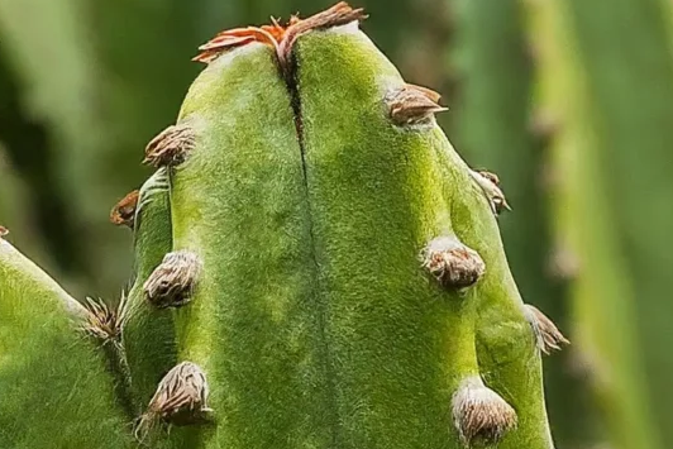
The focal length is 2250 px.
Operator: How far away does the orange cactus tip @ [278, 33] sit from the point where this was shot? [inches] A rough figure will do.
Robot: 15
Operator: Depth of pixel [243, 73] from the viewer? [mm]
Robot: 380
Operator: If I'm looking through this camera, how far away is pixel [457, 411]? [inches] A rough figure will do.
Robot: 14
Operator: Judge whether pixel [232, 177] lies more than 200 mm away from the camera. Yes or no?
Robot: yes
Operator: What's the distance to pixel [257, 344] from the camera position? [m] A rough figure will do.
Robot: 0.37
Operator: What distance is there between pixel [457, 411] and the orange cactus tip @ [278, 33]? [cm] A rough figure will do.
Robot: 7
